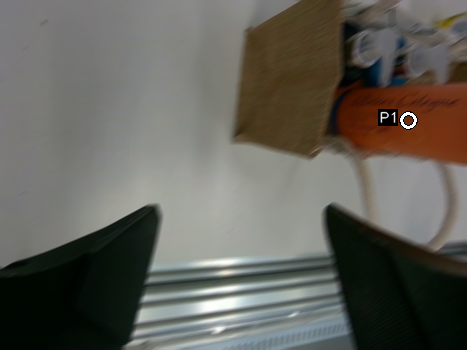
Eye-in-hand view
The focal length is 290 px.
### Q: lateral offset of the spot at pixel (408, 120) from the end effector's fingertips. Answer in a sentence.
Lining my fingers up with the spot at pixel (408, 120) takes a sideways move of 0.120 m to the right.

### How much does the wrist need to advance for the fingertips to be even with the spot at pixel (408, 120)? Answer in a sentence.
In the gripper's forward direction, the gap from the tips to the spot at pixel (408, 120) measures 0.078 m.

